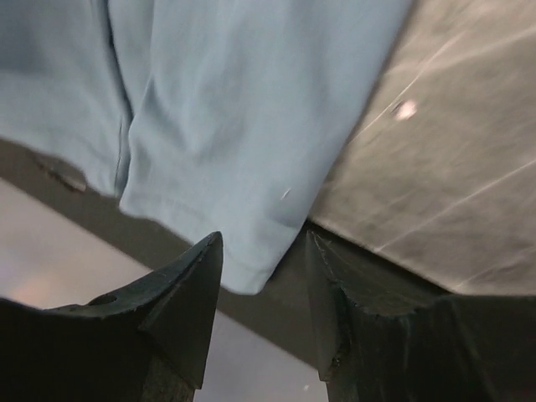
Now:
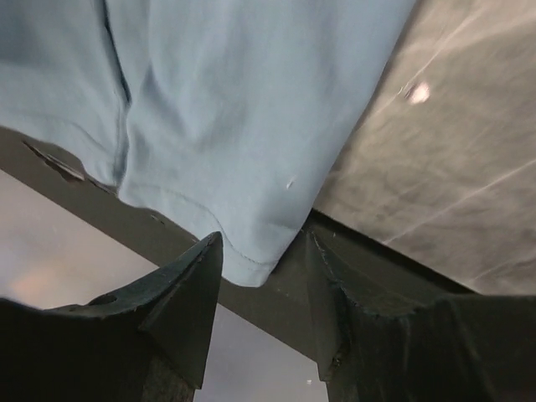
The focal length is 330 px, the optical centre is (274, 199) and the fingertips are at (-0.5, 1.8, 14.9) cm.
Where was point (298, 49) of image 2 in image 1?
[292, 71]
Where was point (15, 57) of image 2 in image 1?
[20, 68]
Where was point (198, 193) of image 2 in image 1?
[198, 204]
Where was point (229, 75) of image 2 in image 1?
[228, 93]
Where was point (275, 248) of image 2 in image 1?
[272, 255]
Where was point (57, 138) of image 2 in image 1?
[61, 150]
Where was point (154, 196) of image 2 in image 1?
[155, 206]
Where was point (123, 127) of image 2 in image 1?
[125, 140]
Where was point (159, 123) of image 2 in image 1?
[160, 137]
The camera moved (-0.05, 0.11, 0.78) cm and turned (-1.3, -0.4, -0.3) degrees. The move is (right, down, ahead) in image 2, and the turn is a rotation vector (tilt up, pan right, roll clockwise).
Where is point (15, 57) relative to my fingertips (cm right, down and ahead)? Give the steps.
Match in image 1: (20, 68)
Lens distortion: small
Corrected for the turn = (20, 68) rotated by (1.3, 0.4, 0.3) degrees = (22, 59)
Disparity in x = 22 − 15 = 7 px, too small to triangulate
Depth ≈ 20.1 cm
Right of the camera ≈ -16.0 cm
Down from the camera ≈ -8.7 cm
Offset = (right, down, depth) − fingertips = (-16.0, -8.7, 20.1) − (-0.5, 1.8, 14.9) = (-15.5, -10.5, 5.2) cm
Would the fingertips close on that exact spot? no
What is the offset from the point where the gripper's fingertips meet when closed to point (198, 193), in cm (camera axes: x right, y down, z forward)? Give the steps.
Match in image 1: (198, 204)
Lens distortion: small
Corrected for the turn = (198, 204) rotated by (1.3, 0.4, 0.3) degrees = (200, 196)
Disparity in y = 196 − 193 = 3 px, too small to triangulate
Depth ≈ 19.4 cm
Right of the camera = (x − centre x) × depth / focal length = (198 − 274) × 19.4 / 330 = -4.5 cm
Down from the camera = (y − centre y) × depth / focal length = (193 − 199) × 19.4 / 330 = -0.4 cm
Offset = (right, down, depth) − fingertips = (-4.5, -0.4, 19.4) − (-0.5, 1.8, 14.9) = (-4.0, -2.2, 4.5) cm
Would the fingertips close on that exact spot? no
